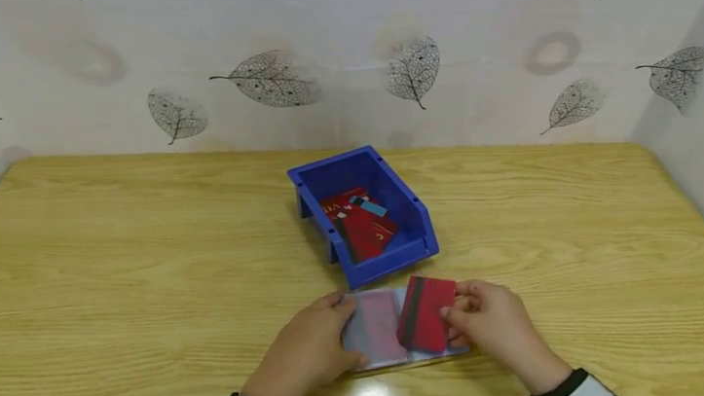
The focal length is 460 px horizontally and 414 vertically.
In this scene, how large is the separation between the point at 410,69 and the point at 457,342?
37.9 cm

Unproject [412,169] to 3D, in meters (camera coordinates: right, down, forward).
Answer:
(0.093, -0.048, 0.692)

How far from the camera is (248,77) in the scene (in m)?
0.599

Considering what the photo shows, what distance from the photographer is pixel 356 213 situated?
2.037ft

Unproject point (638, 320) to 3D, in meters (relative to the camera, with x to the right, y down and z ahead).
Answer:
(0.334, 0.159, 0.524)

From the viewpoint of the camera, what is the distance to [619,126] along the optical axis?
0.709 metres

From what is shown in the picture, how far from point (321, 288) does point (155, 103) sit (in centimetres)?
35.7

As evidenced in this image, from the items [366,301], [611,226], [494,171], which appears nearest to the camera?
[366,301]

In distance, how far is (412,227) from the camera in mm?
576

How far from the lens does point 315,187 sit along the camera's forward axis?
25.51 inches

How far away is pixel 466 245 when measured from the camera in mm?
592

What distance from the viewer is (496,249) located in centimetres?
58.8

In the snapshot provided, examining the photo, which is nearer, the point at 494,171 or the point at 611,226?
the point at 611,226

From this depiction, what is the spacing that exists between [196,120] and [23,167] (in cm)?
27.4

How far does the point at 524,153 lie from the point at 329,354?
486 millimetres

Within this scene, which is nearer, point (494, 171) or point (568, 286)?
point (568, 286)

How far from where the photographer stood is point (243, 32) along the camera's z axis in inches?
21.40

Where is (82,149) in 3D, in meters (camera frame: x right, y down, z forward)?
(-0.399, -0.081, 0.706)

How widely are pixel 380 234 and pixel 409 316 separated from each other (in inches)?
5.28

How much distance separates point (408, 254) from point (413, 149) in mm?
242

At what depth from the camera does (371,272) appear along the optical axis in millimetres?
527

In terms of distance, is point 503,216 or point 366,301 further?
point 503,216

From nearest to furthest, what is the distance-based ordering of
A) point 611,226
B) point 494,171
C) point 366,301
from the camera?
point 366,301, point 611,226, point 494,171
